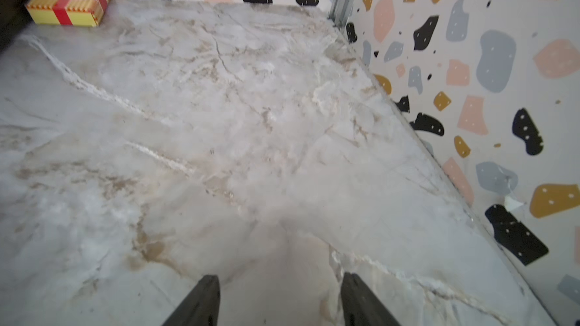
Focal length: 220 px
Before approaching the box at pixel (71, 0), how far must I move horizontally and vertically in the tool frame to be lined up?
Left: 10.5 in, then up: 5.2 in
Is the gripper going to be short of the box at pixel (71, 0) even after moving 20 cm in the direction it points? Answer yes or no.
Yes
